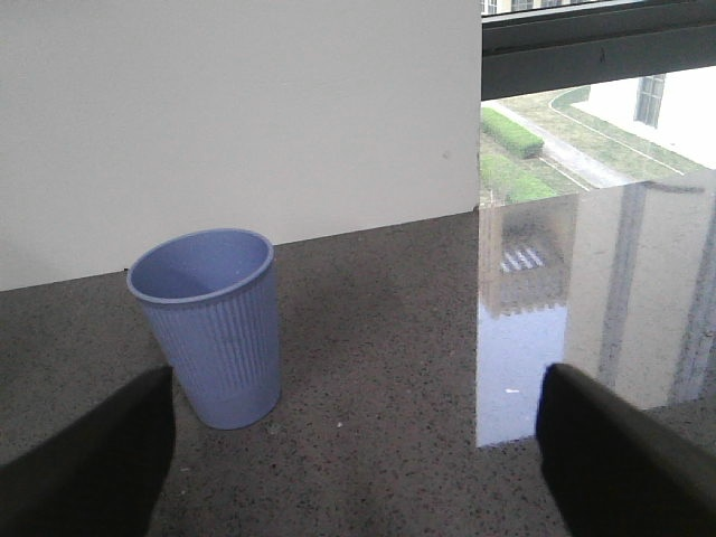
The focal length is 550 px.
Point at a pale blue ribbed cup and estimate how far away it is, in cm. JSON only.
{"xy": [203, 285], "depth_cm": 35.1}
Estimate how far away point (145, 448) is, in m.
0.10
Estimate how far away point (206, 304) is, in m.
0.28
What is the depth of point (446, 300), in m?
0.45
